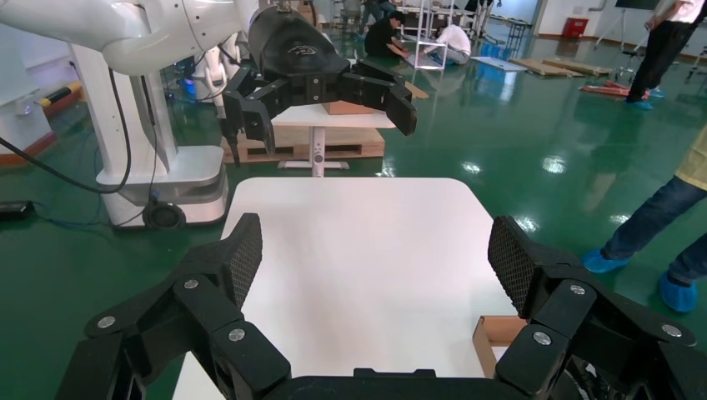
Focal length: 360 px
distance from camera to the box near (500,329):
0.52 meters
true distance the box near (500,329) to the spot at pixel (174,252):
1.69 meters
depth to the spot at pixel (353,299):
0.61 meters
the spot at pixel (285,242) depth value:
0.73 meters
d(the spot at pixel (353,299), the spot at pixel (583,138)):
3.18 meters
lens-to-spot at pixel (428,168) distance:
2.59 meters
